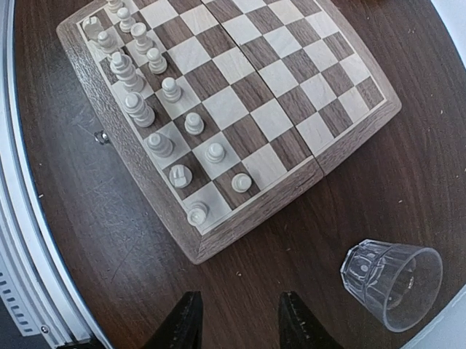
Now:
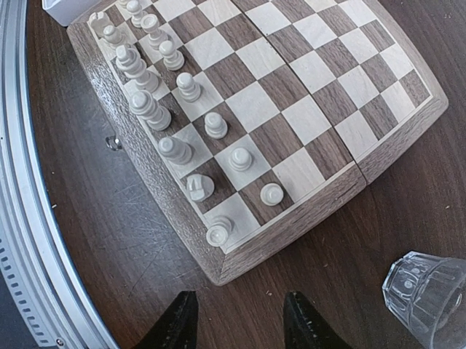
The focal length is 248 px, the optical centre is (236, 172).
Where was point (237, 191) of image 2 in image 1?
[211, 180]
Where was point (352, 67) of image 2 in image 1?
[314, 75]
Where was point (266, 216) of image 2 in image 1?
[236, 201]
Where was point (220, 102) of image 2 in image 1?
[198, 103]
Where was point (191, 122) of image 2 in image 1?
[172, 120]
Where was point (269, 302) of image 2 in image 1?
[238, 282]
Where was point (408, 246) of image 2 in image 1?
[363, 234]
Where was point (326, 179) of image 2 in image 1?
[288, 170]
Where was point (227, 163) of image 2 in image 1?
[203, 156]
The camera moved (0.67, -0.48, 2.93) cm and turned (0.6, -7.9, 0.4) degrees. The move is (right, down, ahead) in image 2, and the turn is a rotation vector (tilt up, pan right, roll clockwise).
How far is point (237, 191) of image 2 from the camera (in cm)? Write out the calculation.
Same point in image 1: (211, 180)
Lens distortion: small
Without the rotation = (211, 180) rotated by (-0.6, 7.9, -0.4) degrees = (245, 183)
Parallax in x = 245 - 237 = 8 px, too small to triangulate
Estimated depth ≈ 17.6 cm
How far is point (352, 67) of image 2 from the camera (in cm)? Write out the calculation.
Same point in image 1: (314, 75)
Lens distortion: too large to triangulate
Estimated depth ≈ 18.1 cm
